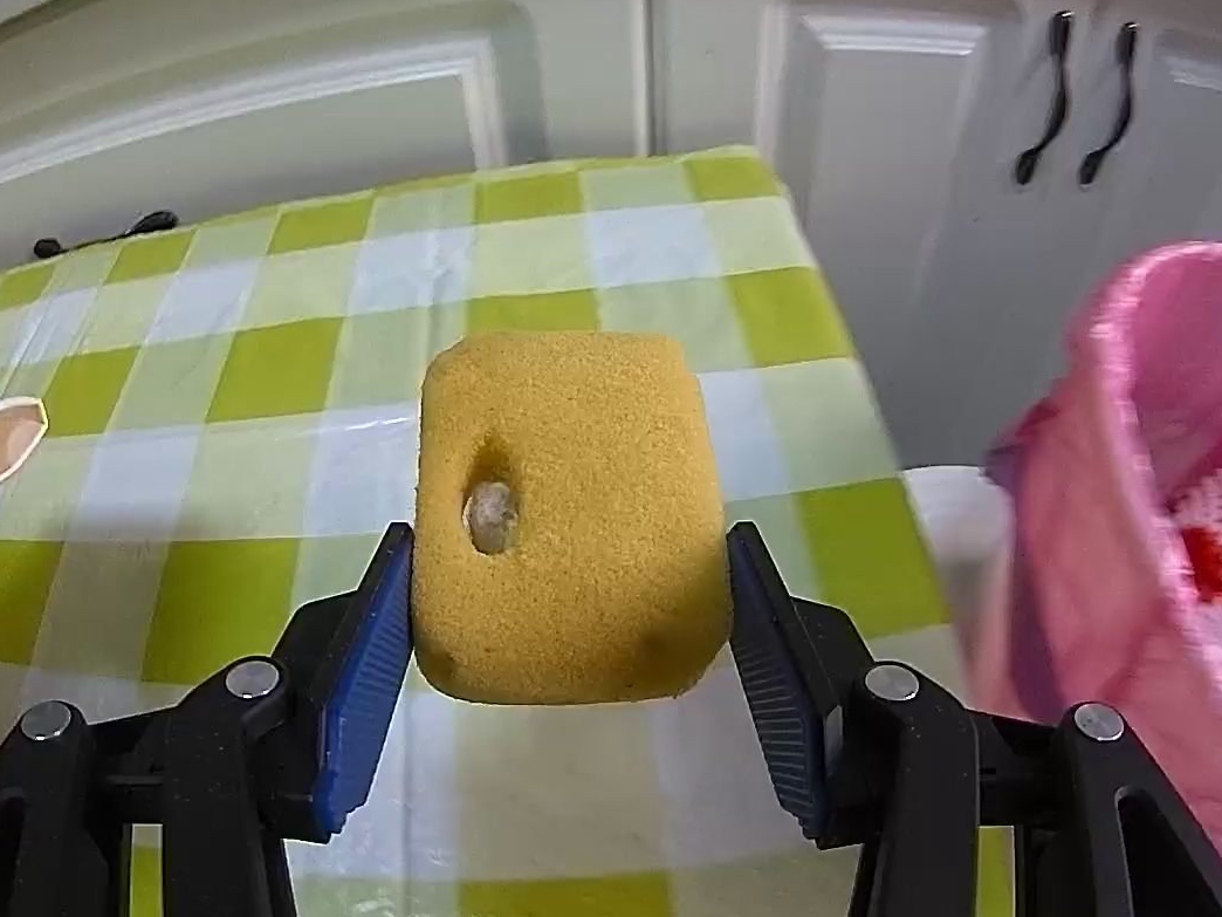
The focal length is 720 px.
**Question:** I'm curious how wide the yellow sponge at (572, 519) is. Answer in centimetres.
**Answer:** 5.1 cm, roughly.

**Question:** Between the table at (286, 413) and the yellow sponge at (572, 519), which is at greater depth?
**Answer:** The table, it's more distant.

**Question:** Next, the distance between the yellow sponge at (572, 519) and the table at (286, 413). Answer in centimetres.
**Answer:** approx 19.8 cm

